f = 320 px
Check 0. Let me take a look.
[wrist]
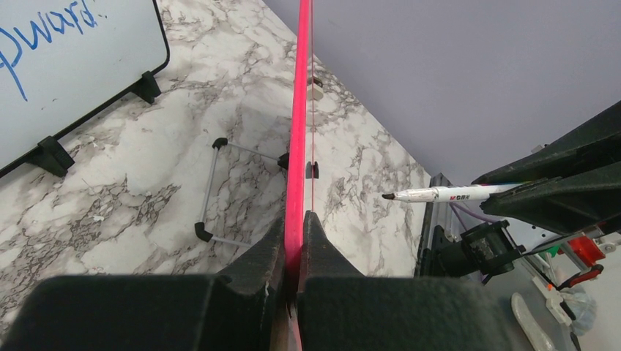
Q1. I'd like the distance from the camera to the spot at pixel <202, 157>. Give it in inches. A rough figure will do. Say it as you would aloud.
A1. Sixteen inches.

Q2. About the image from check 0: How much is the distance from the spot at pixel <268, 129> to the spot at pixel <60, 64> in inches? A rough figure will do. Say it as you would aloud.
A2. Eleven inches.

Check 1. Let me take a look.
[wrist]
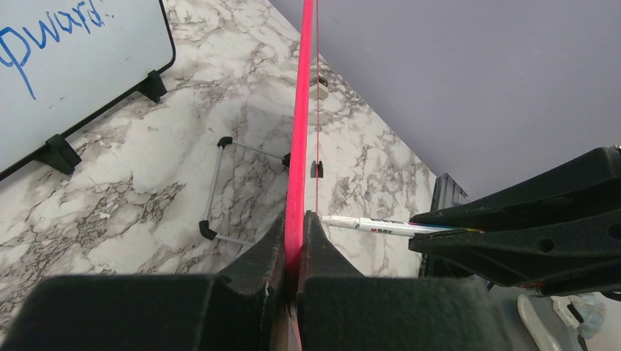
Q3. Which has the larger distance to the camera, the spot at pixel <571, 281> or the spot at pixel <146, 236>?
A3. The spot at pixel <146, 236>.

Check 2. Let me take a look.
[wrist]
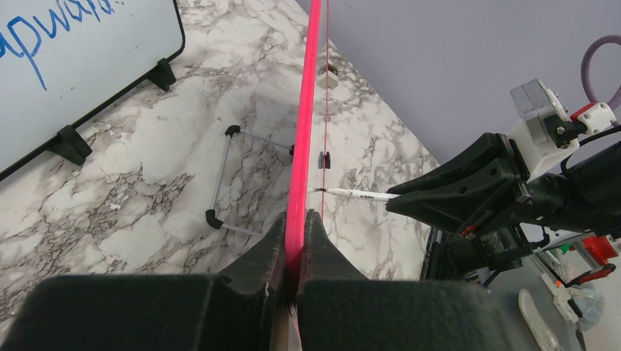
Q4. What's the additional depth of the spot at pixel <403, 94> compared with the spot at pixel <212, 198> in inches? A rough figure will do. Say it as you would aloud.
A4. Seventeen inches.

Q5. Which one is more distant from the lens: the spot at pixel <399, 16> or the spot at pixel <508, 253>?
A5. The spot at pixel <399, 16>.

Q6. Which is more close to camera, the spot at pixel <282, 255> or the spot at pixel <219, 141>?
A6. The spot at pixel <282, 255>.

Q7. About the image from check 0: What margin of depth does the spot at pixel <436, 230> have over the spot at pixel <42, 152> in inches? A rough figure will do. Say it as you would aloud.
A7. Sixteen inches.

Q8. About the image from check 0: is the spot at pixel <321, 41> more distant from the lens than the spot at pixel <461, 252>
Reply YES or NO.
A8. YES.

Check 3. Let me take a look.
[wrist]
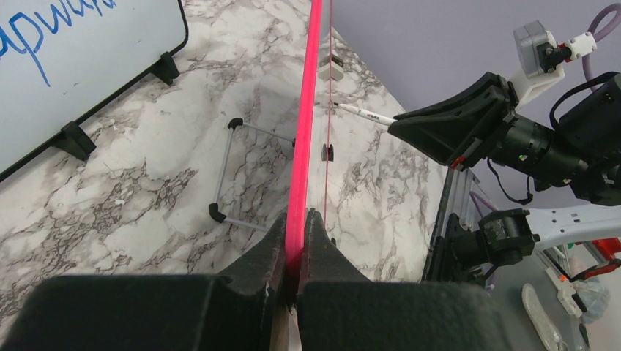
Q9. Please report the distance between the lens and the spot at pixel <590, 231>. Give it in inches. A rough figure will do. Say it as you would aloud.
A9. Nineteen inches.

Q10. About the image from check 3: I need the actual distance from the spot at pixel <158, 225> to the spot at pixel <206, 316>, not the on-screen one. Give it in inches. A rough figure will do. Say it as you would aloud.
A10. Thirteen inches.

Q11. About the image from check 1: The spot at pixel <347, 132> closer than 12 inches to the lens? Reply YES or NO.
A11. NO.

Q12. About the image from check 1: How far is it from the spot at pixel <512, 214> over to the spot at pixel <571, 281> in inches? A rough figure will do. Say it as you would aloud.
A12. Two inches.

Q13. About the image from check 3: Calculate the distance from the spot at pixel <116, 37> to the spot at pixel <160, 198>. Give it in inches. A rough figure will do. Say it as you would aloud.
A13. Seven inches.

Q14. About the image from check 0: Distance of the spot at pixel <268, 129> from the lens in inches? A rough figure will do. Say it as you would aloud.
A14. Twenty-one inches.

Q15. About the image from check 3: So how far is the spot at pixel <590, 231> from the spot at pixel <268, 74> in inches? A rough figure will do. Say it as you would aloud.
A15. Twenty-two inches.

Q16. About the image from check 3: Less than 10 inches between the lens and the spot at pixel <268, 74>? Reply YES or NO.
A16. NO.

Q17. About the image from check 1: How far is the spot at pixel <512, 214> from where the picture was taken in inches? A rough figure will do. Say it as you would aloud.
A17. Eight inches.

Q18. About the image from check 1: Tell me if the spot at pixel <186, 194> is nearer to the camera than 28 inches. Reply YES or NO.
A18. YES.

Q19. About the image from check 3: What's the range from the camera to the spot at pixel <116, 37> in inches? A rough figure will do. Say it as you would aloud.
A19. Twelve inches.

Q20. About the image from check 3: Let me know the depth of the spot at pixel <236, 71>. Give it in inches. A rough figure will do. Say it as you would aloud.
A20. Nineteen inches.

